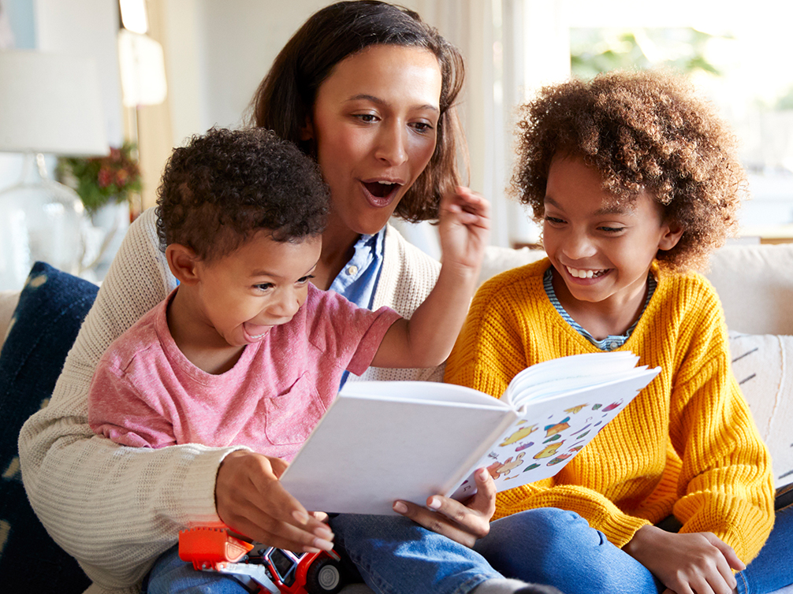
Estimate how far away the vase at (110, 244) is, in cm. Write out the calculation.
Opposite edges: (113, 202), (99, 281)
Actual size ≈ 36.0 cm
Apparent size = √((113 - 99)² + (281 - 202)²) = 80 px
Focal length ≈ 800 px
Depth = focal length × actual size / apparent size = 800 × 36.0 / 80 = 360.0 cm
